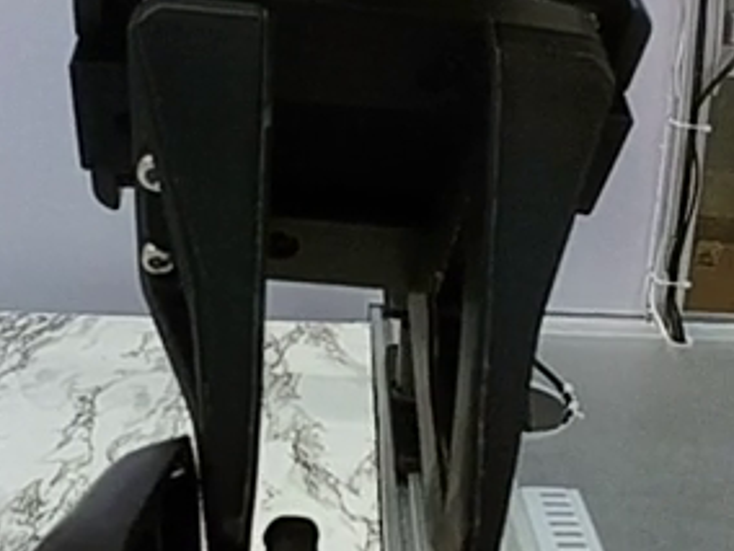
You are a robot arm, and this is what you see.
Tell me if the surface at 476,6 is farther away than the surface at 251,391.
yep
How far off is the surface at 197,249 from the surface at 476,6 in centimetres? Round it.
6
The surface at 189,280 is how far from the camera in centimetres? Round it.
11
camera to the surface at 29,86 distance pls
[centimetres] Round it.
78
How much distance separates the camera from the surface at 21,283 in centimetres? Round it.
84
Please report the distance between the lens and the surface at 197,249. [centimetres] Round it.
11
